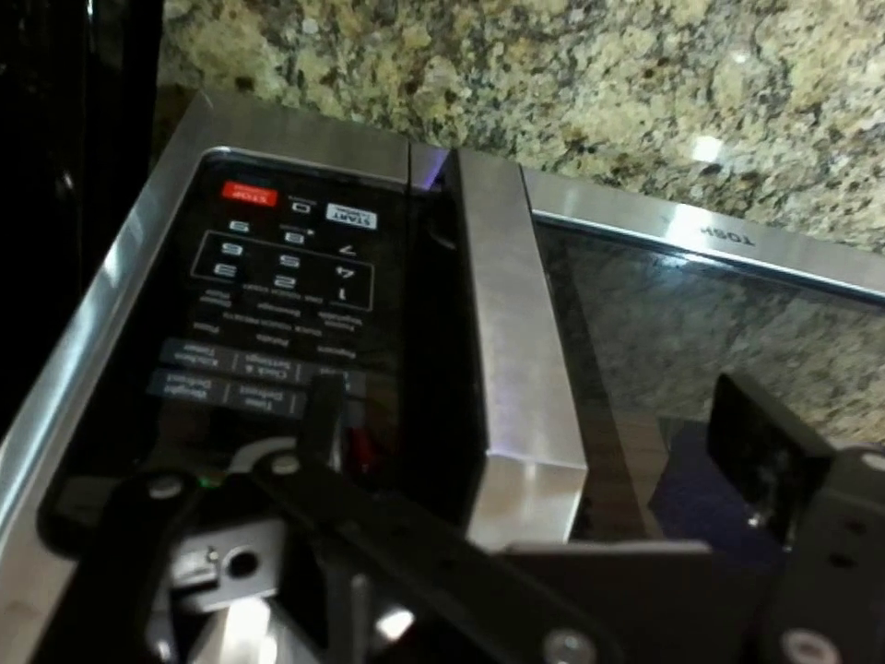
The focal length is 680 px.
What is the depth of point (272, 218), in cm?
26.8
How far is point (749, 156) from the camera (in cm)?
36.3
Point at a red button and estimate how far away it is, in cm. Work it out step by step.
Location: (240, 192)
Edges: (223, 188), (276, 199)
Span in the image = √((276 − 223)² + (199 − 188)²) = 54 px
Real span ≈ 2.2 cm
Distance from the camera = focal length × real span ÷ span in the image = 680 × 2.2 ÷ 54 = 27.7 cm
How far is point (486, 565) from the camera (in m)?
0.085
